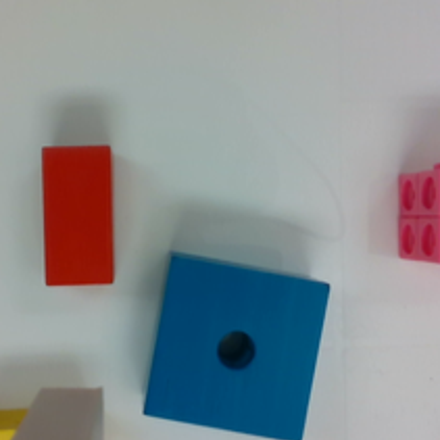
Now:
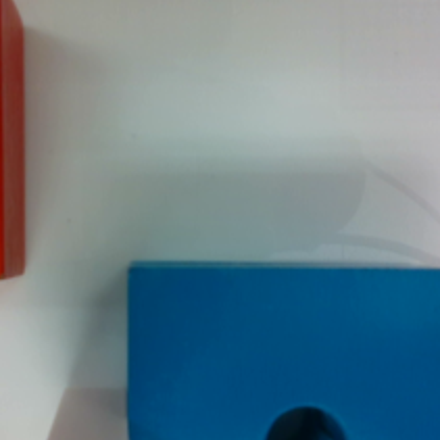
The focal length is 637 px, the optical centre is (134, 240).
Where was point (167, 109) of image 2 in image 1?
[185, 194]
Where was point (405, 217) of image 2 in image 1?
[306, 247]
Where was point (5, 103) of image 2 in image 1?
[111, 203]
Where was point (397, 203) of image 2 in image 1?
[302, 240]
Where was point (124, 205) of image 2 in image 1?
[163, 243]
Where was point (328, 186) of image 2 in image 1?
[267, 232]
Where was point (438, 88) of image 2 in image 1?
[323, 181]
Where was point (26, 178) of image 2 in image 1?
[114, 231]
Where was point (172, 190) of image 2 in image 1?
[188, 236]
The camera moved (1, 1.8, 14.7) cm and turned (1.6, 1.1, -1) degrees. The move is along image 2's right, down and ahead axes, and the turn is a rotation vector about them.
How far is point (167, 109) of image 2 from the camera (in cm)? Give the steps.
In image 1: (185, 194)
Lens distortion: small
Without the rotation = (185, 194) rotated by (-1.6, -1.1, 1) degrees = (173, 213)
Disparity in y = 213 - 109 = 104 px
Pixels from centre = 213 - 240 = -27 px
Depth = (focal length * move down - pixels from centre * move ahead) / disparity = (637 * 1.8 - (-27) * 14.7) / 104 = (1146.6 - (-396.9)) / 104 = 1543.5 / 104 = 14.8 cm
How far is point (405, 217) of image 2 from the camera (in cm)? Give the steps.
In image 1: (306, 247)
Lens distortion: small
Without the rotation = (306, 247) rotated by (-1.6, -1.1, 1) degrees = (293, 268)
Disparity in x = 293 - 405 = -112 px
Pixels from centre = 293 - 134 = 159 px
Depth = (focal length * move right - pixels from centre * move ahead) / disparity = (637 * 1 - 159 * 14.7) / (-112) = (637 - 2337.3) / (-112) = -1700.3 / (-112) = 15.2 cm
